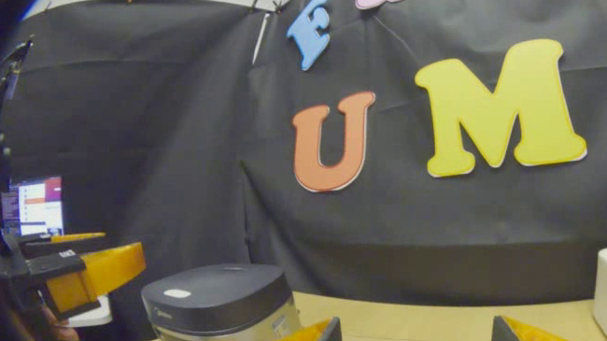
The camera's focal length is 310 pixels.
Q: Tell me how far into the scene the surface at (362, 229) sits, measured from the camera. Answer in cm. Tell me briefly.
A: Around 85.8 centimetres.
Q: Which is nearer to us in this shot, the surface at (296, 214) or the surface at (490, 149)? Tell me briefly.
A: It's the surface at (490, 149).
Q: In the actual world, the surface at (488, 146) is how far from the surface at (490, 149), in cm? Tell me briefly.
A: approx 1.1 centimetres
Q: Along the viewing direction, how far away is the surface at (194, 139), in cm? Tell me briefly.
A: Close to 125.7 centimetres.
Q: What's the depth to the surface at (285, 184), in cm? Tell me briefly.
A: Maybe 115.1 centimetres.
Q: In this picture, how far from the camera is the surface at (235, 183), in cm? Tell me briefly.
A: 136.5 centimetres, roughly.
Q: camera to the surface at (488, 146) distance pls
Answer in cm. Tell me briefly.
A: Looks like 59.3 centimetres.
